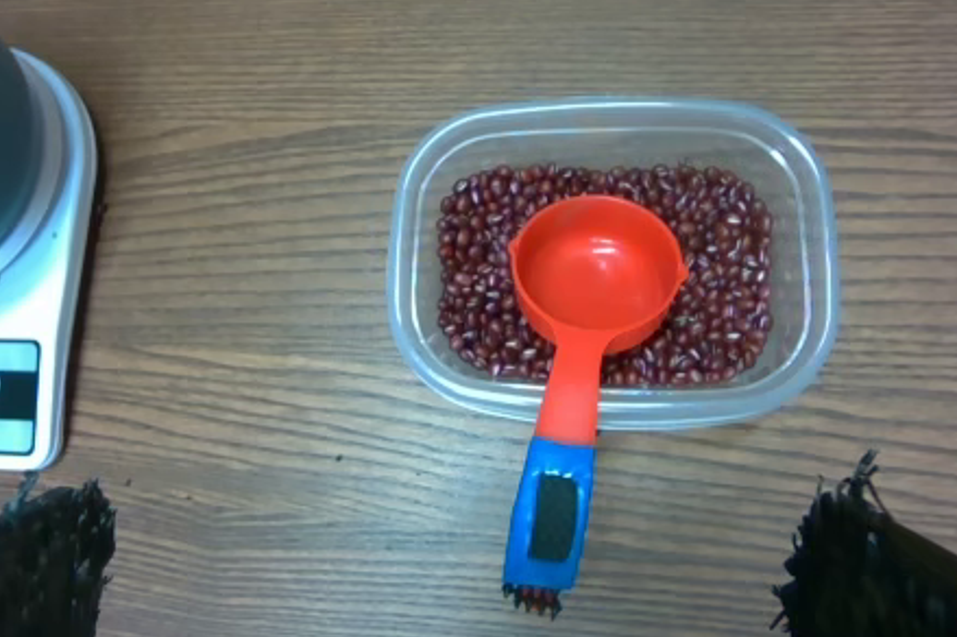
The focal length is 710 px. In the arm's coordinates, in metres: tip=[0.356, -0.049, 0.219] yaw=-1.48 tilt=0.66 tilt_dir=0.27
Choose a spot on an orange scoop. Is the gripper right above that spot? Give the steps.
Orange scoop: at (600, 271)
Spot straight below the gripper: (522, 468)
Error right in the image ≈ 0.030 m
Error up in the image ≈ 0.077 m
Image right, in the arm's axes = (cos(yaw), sin(yaw)) = (cos(-1.48), sin(-1.48)) = (0.091, -0.996)
Image up, in the arm's axes = (-sin(yaw), cos(yaw)) = (0.996, 0.091)
Move = error right · image right + error up · image up = 0.030 · (0.091, -0.996) + 0.077 · (0.996, 0.091) = (0.079, -0.023) m
Goal = tip + move = (0.356, -0.049) + (0.079, -0.023) = (0.435, -0.072) m
Distance to move = √(0.079² + (-0.023)²) = 0.082 m
Lined up (within 0.02 m)? 0.082 ≥ 0.02, so no
